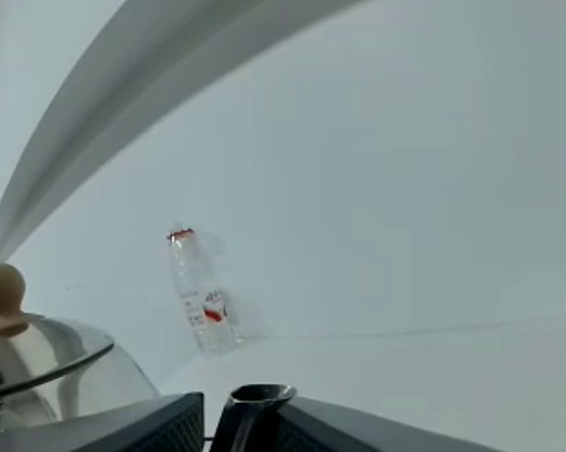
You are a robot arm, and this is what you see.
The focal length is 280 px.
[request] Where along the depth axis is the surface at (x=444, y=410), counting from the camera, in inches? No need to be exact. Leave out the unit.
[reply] 10
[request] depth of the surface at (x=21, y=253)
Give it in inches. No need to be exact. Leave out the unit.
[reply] 50
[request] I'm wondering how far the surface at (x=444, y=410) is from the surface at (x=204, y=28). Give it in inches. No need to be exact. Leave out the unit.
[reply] 30
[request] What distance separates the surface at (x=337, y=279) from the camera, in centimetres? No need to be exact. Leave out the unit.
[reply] 49
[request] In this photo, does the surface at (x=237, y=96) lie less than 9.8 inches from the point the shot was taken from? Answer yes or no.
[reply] No
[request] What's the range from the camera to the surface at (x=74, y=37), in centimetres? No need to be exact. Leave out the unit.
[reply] 45
